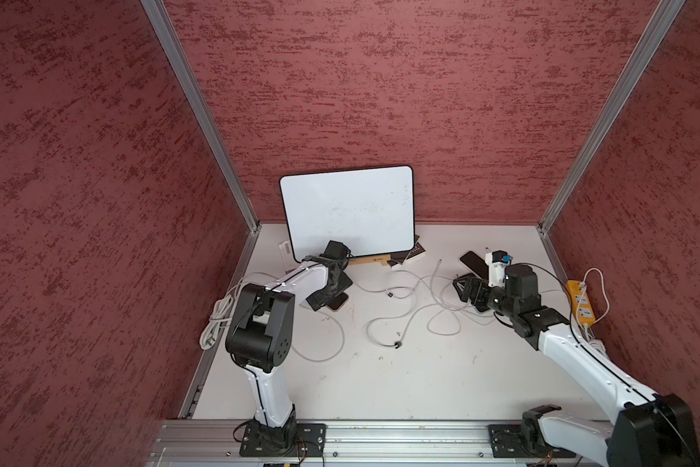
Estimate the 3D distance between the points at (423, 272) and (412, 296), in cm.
11.4
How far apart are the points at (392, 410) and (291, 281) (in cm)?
45.9
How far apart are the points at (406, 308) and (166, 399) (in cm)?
69.3
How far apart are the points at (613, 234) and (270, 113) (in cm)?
109.0
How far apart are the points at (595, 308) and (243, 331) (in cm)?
102.2
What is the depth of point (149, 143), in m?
0.724
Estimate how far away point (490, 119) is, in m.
0.935
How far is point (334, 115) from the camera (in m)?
0.923
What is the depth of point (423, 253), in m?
1.127
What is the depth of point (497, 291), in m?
0.736
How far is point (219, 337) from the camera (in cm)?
93.8
